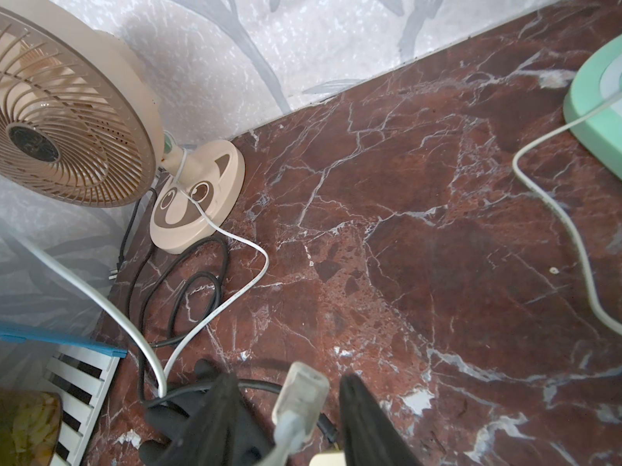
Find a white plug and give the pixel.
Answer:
[303, 389]

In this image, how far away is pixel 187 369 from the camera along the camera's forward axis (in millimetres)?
310

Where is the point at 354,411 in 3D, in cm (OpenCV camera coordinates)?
(1.2, 4.8, 7.7)

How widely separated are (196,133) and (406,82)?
1.392ft

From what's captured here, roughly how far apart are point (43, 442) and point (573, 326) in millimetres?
611

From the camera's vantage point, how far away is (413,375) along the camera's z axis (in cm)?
21.0

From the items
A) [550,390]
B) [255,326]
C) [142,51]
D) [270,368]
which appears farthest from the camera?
[142,51]

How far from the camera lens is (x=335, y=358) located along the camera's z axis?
24.0 centimetres

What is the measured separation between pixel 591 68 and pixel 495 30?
0.429 feet

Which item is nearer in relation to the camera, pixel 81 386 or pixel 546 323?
pixel 546 323

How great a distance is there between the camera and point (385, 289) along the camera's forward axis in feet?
0.815

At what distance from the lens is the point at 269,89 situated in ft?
1.485

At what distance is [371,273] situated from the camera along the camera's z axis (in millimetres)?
260

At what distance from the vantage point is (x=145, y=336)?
1.217 feet

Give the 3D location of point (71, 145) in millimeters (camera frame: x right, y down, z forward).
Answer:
(-272, -93, 273)

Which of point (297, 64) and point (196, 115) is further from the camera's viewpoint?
point (196, 115)

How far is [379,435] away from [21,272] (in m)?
0.640

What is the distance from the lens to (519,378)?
0.608 ft
